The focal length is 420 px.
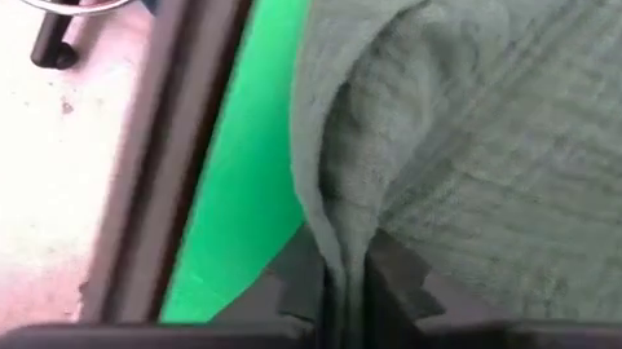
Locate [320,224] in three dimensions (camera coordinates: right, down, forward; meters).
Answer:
(0.002, 0.010, 0.086)

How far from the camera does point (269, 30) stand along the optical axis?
10.7 cm

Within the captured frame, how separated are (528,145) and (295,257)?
6.9 cm

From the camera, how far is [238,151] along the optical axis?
0.370 ft

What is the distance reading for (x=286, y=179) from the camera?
0.370 feet

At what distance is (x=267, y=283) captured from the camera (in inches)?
2.69

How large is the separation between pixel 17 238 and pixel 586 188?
1.13 metres

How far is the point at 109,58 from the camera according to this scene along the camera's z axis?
2.825 ft

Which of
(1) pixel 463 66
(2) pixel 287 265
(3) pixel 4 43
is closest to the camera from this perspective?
(2) pixel 287 265

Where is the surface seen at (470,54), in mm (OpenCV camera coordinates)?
(39, -29, 104)

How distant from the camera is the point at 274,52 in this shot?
0.11 metres

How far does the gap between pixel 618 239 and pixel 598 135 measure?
1.17 inches

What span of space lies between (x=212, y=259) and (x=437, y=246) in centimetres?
6.1

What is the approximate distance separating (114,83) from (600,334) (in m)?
0.96

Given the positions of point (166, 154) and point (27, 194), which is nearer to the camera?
point (166, 154)

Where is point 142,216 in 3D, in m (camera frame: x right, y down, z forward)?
(-0.048, 0.012, 0.118)

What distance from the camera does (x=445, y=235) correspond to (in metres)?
0.11

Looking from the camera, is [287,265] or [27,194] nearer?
[287,265]

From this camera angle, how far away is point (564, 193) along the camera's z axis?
0.11 meters

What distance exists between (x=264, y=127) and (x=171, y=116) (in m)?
0.03

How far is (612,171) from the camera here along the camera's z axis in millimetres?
109

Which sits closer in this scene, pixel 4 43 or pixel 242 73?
pixel 242 73

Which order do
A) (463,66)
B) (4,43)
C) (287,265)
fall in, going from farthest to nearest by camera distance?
(4,43), (463,66), (287,265)
